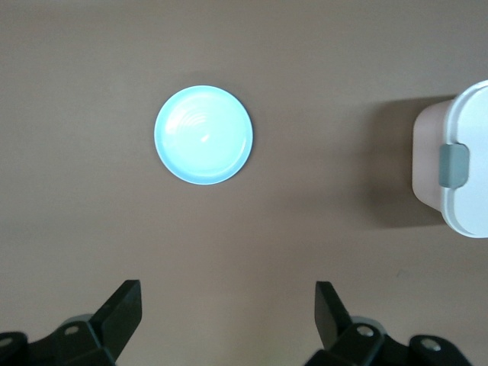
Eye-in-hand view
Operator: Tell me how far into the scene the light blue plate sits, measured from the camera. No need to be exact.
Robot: approx. 0.57 meters
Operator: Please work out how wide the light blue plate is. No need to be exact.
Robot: approx. 0.19 meters
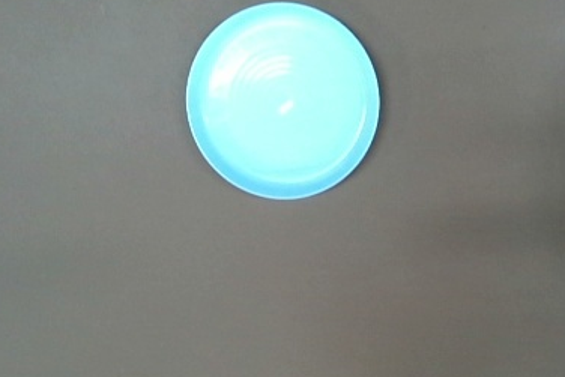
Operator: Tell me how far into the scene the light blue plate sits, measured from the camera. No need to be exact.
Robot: approx. 0.56 meters
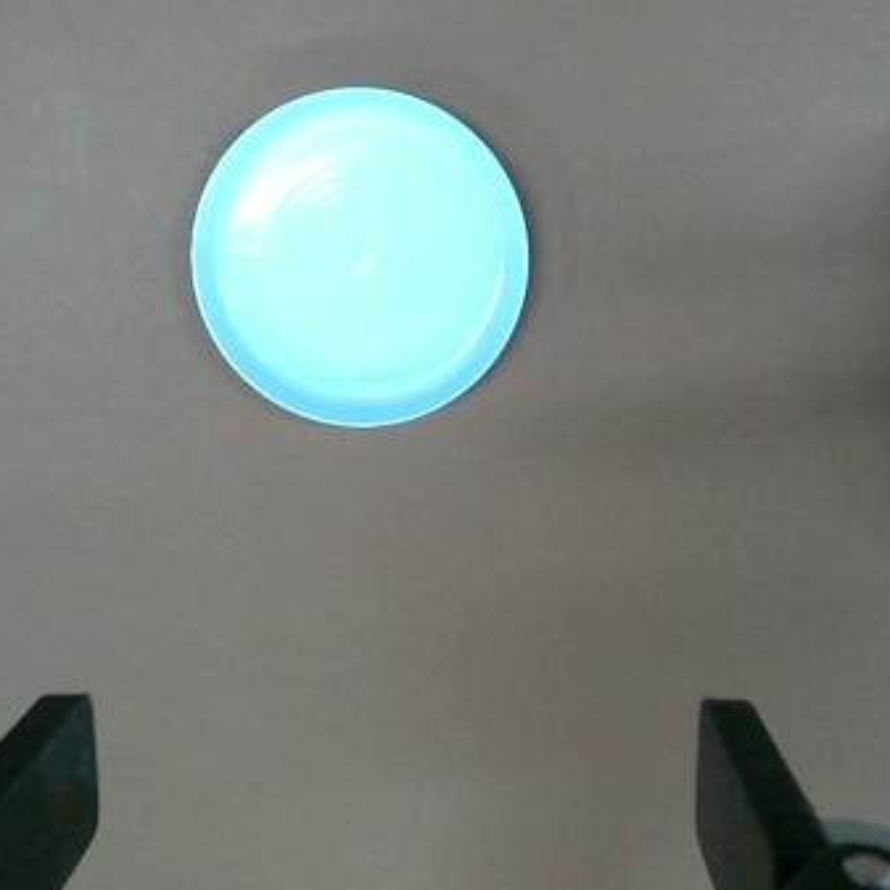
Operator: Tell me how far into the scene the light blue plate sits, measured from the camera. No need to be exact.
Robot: approx. 0.57 meters
